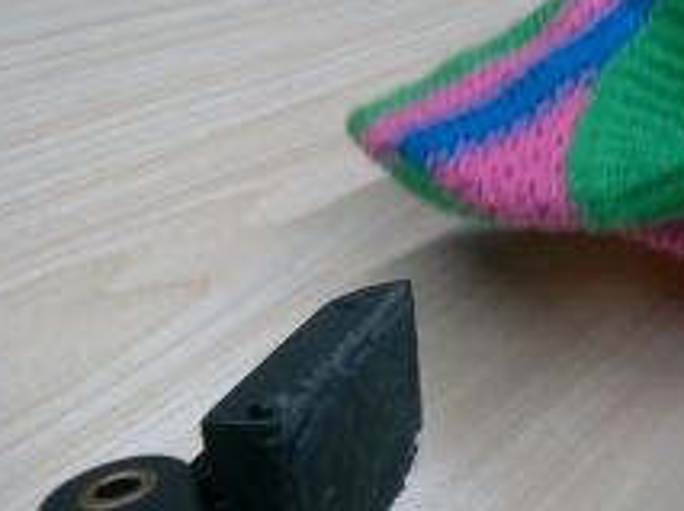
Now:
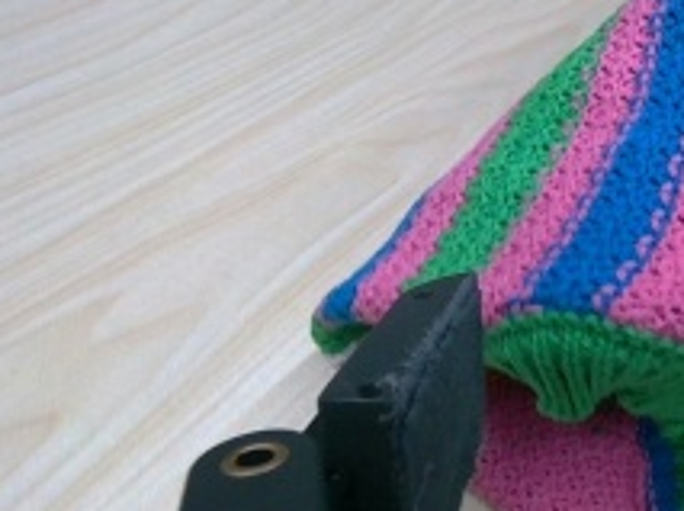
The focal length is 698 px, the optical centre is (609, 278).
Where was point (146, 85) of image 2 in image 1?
[302, 18]
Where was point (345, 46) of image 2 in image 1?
[482, 13]
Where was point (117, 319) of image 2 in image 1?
[265, 210]
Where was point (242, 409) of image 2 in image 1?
hidden
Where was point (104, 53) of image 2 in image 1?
out of view
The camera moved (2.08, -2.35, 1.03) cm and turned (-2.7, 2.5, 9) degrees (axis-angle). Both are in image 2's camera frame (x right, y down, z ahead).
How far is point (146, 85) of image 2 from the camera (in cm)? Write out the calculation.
Match in image 1: (302, 18)
Lens distortion: small
With the camera's turn undone = (302, 18) rotated by (2.7, -2.5, -9) degrees = (218, 30)
Parallax in x = 218 - 146 = 72 px
Pixels from centre = 218 - 609 = -391 px
Depth = (focal length · move right - pixels from centre · move ahead) / parallax = (698 · 2.08 - (-391) · 1.03) / 72 = (1451.84 - (-402.73)) / 72 = 1854.57 / 72 = 25.8 cm
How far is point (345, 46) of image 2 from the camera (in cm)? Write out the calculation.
Match in image 1: (482, 13)
Lens distortion: small
With the camera's turn undone = (482, 13) rotated by (2.7, -2.5, -9) degrees = (404, -2)
Parallax in x = 404 - 345 = 59 px
Pixels from centre = 404 - 609 = -205 px
Depth = (focal length · move right - pixels from centre · move ahead) / parallax = (698 · 2.08 - (-205) · 1.03) / 59 = (1451.84 - (-211.15)) / 59 = 1662.99 / 59 = 28.2 cm
